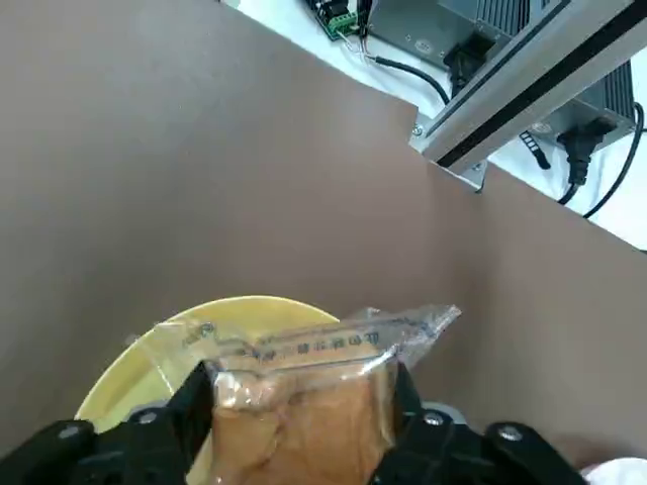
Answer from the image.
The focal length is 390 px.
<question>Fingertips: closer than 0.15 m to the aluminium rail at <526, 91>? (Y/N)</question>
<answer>N.</answer>
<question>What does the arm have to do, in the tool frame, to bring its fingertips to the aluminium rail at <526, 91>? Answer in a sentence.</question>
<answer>Shift 0.128 m right, 0.134 m up and 0.098 m forward.</answer>
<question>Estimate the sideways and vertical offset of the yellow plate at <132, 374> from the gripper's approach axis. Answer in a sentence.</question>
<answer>The alignment correction needed for the yellow plate at <132, 374> in the end effector's frame is 0.094 m left and 0.023 m down.</answer>
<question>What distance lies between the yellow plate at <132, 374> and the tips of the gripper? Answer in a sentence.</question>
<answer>Distance is 0.108 m.</answer>
